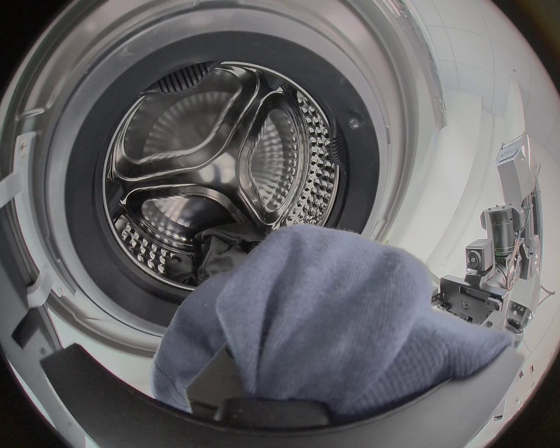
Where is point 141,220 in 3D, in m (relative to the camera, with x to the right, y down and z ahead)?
(-0.339, -0.007, 0.291)

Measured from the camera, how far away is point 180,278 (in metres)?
0.213

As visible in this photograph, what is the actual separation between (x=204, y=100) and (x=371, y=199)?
14.11 inches

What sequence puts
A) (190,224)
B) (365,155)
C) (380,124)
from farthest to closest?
(190,224), (365,155), (380,124)

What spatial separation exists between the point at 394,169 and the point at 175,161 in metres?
0.385

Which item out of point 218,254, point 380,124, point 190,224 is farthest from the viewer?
point 190,224

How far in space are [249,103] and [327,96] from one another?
24.9 centimetres

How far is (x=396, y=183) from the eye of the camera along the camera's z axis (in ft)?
0.575

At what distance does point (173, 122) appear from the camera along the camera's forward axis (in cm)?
23.3

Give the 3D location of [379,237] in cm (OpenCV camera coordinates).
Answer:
(17.4, 2.6, 23.5)

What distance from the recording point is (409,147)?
5.65 inches

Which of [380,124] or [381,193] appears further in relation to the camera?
[381,193]

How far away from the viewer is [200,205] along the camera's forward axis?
34.9 cm

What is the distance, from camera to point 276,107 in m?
0.322

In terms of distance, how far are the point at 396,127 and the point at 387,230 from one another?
169 millimetres

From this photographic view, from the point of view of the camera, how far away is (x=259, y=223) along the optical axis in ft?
1.446

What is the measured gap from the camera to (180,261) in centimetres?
24.2

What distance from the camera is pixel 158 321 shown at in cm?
11.6

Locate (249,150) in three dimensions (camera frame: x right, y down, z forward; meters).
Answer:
(-0.071, -0.167, 0.326)

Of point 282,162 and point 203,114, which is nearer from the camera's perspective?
point 203,114

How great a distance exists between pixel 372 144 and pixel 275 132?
300 millimetres

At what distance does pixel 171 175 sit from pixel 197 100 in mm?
168

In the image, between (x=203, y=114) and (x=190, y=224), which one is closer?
(x=203, y=114)
